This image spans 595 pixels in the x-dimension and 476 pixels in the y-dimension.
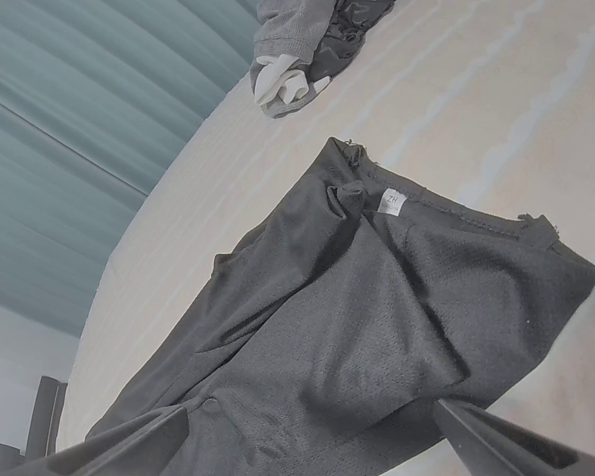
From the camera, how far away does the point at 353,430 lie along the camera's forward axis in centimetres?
10.0

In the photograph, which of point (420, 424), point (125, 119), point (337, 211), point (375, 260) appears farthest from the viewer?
point (125, 119)

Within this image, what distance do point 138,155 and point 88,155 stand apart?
1.016 ft

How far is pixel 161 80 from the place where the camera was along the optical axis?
1.303 m

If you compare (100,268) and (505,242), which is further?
(100,268)

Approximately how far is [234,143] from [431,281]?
19.68 inches

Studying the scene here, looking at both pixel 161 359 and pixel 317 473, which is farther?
pixel 161 359

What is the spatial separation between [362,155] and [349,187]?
0.061 metres

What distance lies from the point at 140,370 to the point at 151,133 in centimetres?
152.0

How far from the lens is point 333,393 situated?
11.5 centimetres

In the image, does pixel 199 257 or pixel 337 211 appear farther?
pixel 199 257

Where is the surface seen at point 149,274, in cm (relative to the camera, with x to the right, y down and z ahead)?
(-29.7, 6.9, 50.8)

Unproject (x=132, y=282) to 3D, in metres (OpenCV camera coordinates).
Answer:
(-0.395, 0.099, 0.595)

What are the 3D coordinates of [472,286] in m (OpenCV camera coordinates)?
(0.071, 0.018, 0.099)

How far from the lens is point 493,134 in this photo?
141 mm

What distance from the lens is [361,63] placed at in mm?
329

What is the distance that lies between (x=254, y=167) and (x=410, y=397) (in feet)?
1.122

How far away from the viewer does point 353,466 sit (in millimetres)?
92

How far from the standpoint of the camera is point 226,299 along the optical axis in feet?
0.684

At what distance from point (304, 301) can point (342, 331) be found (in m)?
0.040

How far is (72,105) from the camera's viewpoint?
3.915ft

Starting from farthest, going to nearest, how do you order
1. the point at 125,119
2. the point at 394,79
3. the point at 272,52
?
the point at 125,119 → the point at 272,52 → the point at 394,79

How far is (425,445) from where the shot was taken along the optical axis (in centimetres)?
8.2
